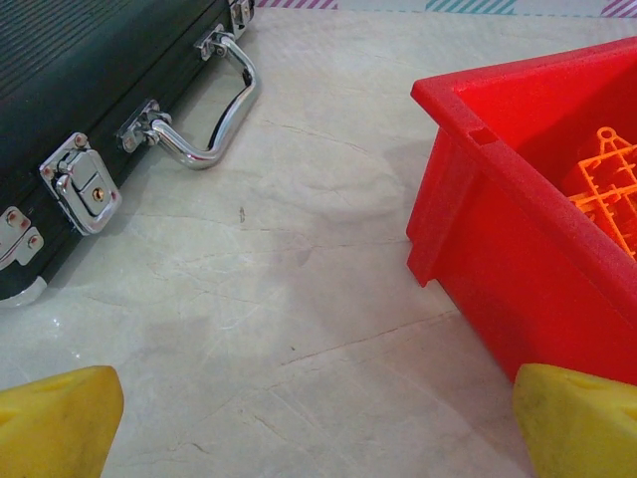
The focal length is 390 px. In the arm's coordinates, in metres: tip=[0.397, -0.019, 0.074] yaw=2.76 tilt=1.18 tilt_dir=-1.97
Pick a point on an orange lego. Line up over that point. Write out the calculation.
Orange lego: at (608, 184)
Going straight down, the gripper lands at: (309, 448)
Offset right in the picture ~ 0.120 m
Offset up in the picture ~ 0.085 m
Picture right, in the arm's axes = (cos(yaw), sin(yaw)) = (cos(2.76), sin(2.76)) = (-0.928, 0.372)
Picture up, in the arm's axes = (-sin(yaw), cos(yaw)) = (-0.372, -0.928)
Move = offset right * picture right + offset up * picture up = 0.120 * (-0.928, 0.372) + 0.085 * (-0.372, -0.928) = (-0.143, -0.034) m
New position = tip + move = (0.397, -0.019) + (-0.143, -0.034) = (0.254, -0.053) m
Distance to move = sqrt((-0.143)**2 + (-0.034)**2) = 0.147 m
Lined up before the move (within 0.02 m)? 0.147 >= 0.02, so no
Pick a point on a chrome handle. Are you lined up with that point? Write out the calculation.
Chrome handle: at (235, 117)
Going straight down, the gripper lands at: (309, 448)
Offset right in the picture ~ -0.046 m
Offset up in the picture ~ 0.182 m
Picture right, in the arm's axes = (cos(yaw), sin(yaw)) = (cos(2.76), sin(2.76)) = (-0.928, 0.372)
Picture up, in the arm's axes = (-sin(yaw), cos(yaw)) = (-0.372, -0.928)
Move = offset right * picture right + offset up * picture up = -0.046 * (-0.928, 0.372) + 0.182 * (-0.372, -0.928) = (-0.025, -0.186) m
New position = tip + move = (0.397, -0.019) + (-0.025, -0.186) = (0.372, -0.205) m
Distance to move = sqrt((-0.025)**2 + (-0.186)**2) = 0.188 m
Lined up (within 0.02 m)? 0.188 >= 0.02, so no
